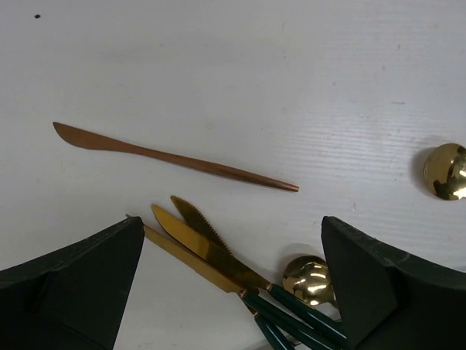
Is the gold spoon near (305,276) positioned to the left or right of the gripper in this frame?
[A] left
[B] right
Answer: B
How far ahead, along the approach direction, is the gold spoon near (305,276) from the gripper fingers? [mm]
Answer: 9 millimetres
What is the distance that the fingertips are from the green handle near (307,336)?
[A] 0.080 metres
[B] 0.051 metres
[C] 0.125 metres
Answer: C
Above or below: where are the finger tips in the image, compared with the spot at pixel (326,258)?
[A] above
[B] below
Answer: A
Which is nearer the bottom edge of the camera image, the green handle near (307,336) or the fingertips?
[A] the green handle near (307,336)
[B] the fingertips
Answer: A
